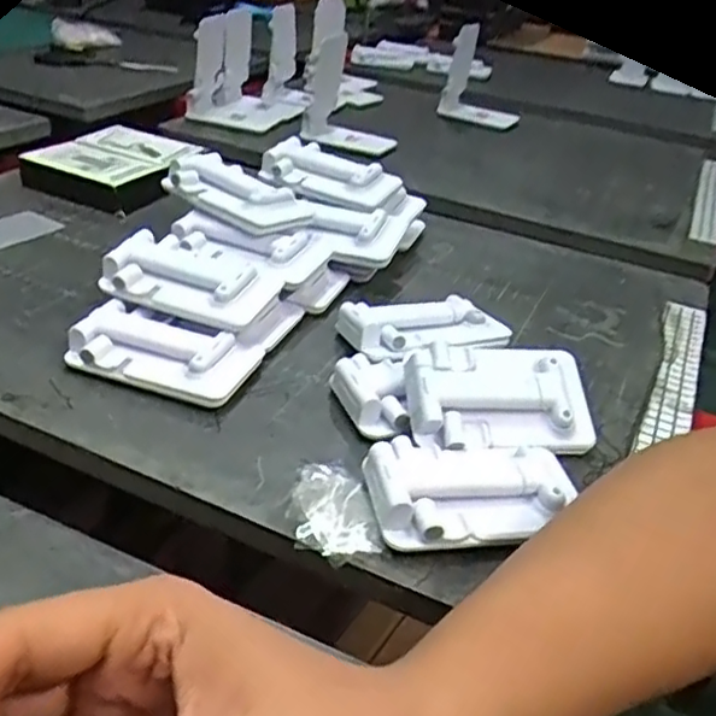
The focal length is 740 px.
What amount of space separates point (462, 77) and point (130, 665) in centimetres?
106.8

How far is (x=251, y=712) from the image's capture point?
0.600 ft

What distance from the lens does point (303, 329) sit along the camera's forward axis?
52.8 centimetres

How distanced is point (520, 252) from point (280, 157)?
0.237 metres

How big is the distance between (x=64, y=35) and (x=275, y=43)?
1.322ft

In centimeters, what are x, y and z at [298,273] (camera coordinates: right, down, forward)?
(-4.2, -6.0, 52.6)

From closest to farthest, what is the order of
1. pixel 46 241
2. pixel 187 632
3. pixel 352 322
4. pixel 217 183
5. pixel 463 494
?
1. pixel 187 632
2. pixel 463 494
3. pixel 352 322
4. pixel 217 183
5. pixel 46 241

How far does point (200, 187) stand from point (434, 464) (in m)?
0.305

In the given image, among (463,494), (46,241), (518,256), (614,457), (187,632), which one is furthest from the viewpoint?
(518,256)

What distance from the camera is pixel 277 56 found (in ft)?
3.456

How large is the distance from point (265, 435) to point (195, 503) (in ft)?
0.201

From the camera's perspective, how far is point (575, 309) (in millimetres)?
580

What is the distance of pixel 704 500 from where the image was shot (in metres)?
0.291

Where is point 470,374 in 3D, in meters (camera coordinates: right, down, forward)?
(0.065, 0.009, 0.431)

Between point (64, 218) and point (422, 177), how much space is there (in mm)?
500

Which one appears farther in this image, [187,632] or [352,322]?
[352,322]

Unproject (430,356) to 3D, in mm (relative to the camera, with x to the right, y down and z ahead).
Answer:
(42, -1, 423)

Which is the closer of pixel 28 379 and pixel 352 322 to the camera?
pixel 28 379

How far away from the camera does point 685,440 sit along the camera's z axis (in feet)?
1.075

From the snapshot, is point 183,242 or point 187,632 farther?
point 183,242

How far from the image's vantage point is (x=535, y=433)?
41.9 centimetres

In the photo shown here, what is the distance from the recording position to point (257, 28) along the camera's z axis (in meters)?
1.017

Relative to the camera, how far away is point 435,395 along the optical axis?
405mm
